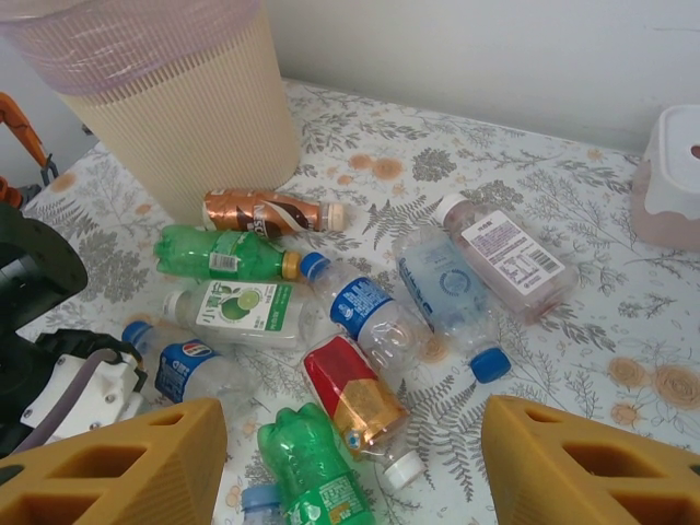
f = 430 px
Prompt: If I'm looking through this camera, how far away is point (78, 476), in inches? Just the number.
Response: 2.7

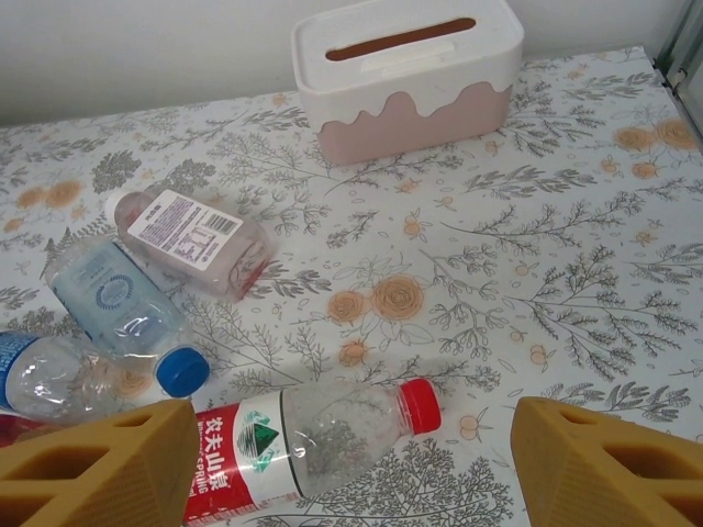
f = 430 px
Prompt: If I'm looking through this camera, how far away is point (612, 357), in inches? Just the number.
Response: 11.2

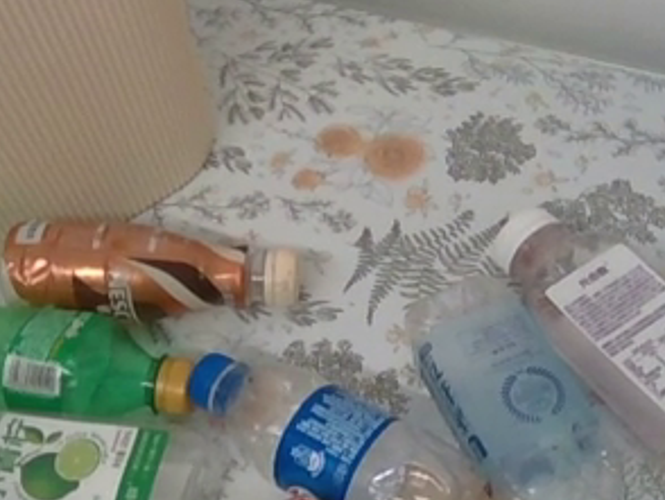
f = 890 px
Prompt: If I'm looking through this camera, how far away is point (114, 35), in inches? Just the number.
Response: 19.4

